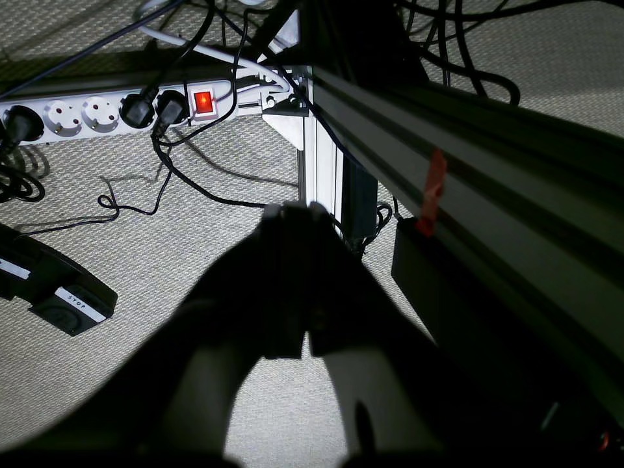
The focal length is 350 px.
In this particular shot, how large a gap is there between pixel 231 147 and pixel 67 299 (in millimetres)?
356

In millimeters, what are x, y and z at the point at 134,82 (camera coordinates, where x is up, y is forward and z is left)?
(188, 426, 220)

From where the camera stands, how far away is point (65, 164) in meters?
0.51

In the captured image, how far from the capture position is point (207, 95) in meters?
0.45

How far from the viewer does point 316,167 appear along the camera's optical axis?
551 mm

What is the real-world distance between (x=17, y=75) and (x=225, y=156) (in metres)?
0.29

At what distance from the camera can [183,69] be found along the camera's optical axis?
447 millimetres

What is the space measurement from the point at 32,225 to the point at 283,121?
17.22 inches

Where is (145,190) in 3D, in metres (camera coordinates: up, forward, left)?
(0.070, 0.555, 0.270)

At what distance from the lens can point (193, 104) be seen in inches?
17.60

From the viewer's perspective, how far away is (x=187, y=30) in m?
0.44

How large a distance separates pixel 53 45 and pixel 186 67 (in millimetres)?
171

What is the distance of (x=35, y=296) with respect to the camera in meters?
0.53

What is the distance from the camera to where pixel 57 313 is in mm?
544

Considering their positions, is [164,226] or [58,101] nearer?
[58,101]

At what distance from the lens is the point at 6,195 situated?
485 mm

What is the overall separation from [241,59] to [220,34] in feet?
0.15

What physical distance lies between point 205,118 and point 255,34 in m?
0.12

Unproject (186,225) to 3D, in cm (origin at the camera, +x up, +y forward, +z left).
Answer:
(1.5, 59.7, 21.6)
